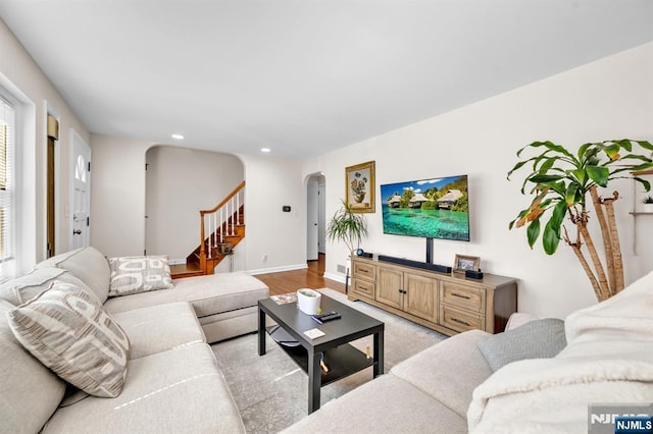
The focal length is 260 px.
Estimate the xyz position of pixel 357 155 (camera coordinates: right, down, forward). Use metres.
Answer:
(0.51, -1.02, 4.24)

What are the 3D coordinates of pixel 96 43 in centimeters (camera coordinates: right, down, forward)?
(-159, -120, 178)

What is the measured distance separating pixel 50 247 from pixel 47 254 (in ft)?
0.47

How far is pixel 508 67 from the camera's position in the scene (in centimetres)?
208

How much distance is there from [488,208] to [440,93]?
4.10 feet

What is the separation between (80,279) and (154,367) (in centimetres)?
101

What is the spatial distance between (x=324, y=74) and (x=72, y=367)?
2347 millimetres

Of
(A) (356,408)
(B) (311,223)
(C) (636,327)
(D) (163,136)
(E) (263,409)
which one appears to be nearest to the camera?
(C) (636,327)

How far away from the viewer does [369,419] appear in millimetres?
887

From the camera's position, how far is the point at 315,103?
2.75 metres

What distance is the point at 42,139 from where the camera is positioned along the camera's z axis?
2.12m

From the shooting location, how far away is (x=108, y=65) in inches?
80.5

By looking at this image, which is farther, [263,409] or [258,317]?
[258,317]

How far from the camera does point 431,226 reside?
291 centimetres

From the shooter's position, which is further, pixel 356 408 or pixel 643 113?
pixel 643 113

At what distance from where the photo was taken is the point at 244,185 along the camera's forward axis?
16.8ft

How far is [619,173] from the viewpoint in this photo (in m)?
1.91

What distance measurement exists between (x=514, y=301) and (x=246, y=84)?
319 centimetres

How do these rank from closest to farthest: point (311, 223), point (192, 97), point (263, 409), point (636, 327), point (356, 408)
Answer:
point (636, 327) < point (356, 408) < point (263, 409) < point (192, 97) < point (311, 223)

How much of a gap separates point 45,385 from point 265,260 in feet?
14.3

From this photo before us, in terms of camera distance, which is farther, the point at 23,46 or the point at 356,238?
the point at 356,238

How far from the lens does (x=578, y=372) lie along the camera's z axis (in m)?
0.56

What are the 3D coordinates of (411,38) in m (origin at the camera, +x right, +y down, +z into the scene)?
(0.57, -1.20, 1.73)
